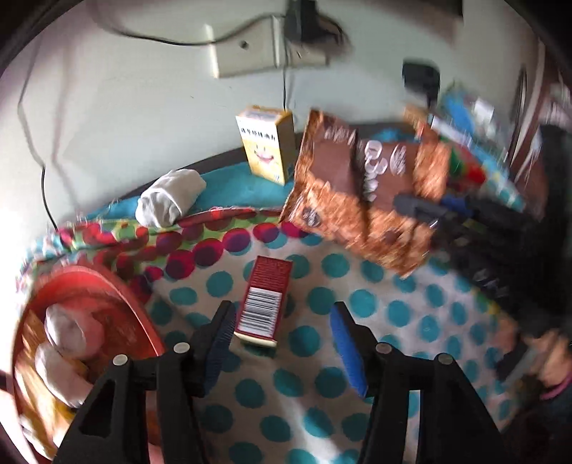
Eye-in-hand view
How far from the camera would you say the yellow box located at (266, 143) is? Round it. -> approximately 0.21 metres
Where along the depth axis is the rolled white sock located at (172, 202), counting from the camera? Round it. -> approximately 0.20 metres
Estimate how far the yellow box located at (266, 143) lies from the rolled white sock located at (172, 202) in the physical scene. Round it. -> approximately 0.11 metres
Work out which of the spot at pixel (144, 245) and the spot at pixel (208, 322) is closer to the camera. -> the spot at pixel (208, 322)
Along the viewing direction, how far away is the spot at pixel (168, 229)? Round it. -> approximately 0.21 metres
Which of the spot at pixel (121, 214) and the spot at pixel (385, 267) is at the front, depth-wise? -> the spot at pixel (385, 267)
